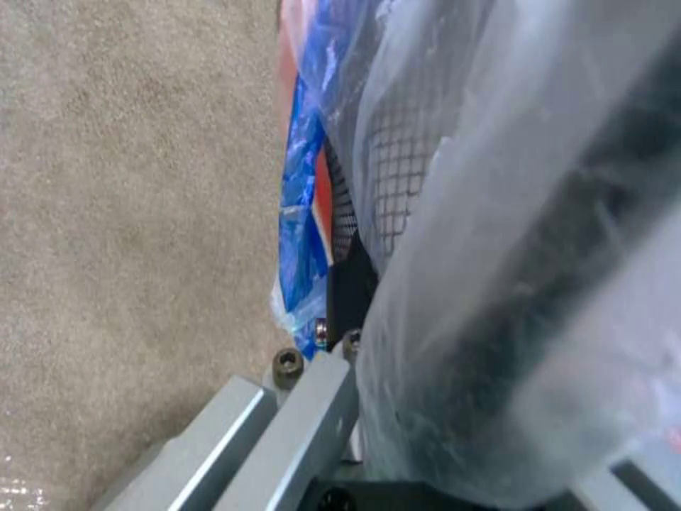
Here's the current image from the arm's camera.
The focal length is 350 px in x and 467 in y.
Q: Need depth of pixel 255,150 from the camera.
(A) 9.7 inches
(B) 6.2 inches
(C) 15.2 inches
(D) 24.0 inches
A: C
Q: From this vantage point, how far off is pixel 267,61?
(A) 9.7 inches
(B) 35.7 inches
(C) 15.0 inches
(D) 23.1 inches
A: C
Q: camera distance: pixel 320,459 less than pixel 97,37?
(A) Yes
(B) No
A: A
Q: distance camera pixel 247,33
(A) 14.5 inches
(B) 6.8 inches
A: A
